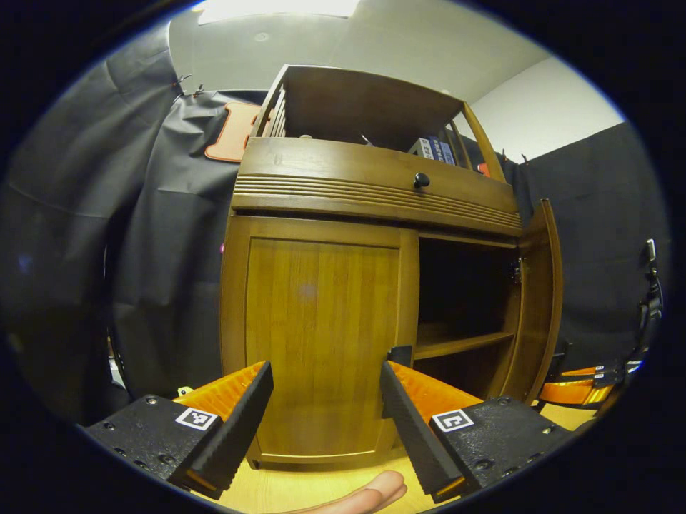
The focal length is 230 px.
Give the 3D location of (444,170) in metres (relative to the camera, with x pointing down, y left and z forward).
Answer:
(-0.084, -0.089, 0.171)

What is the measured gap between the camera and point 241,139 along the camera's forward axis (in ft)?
1.30

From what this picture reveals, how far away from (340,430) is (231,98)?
767mm

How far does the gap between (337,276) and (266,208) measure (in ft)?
0.20

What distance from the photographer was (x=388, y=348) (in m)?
0.13

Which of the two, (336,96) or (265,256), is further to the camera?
(336,96)

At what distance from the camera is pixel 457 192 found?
166 millimetres

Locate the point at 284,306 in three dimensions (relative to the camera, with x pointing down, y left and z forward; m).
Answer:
(0.030, 0.031, 0.117)

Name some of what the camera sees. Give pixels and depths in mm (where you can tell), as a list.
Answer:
- shelf (455,344)
- dark handle (400,355): 126 mm
- shoe cabinet (373,193): 144 mm
- round knob (421,179): 149 mm

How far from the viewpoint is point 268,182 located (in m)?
0.13

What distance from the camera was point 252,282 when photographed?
11.5 cm

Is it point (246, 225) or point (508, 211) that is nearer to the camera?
point (246, 225)

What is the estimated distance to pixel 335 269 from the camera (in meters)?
0.13

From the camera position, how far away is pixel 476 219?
0.16 metres

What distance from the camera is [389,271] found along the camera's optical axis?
5.34 inches

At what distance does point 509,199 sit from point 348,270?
0.663 ft

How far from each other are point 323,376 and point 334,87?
1.631ft
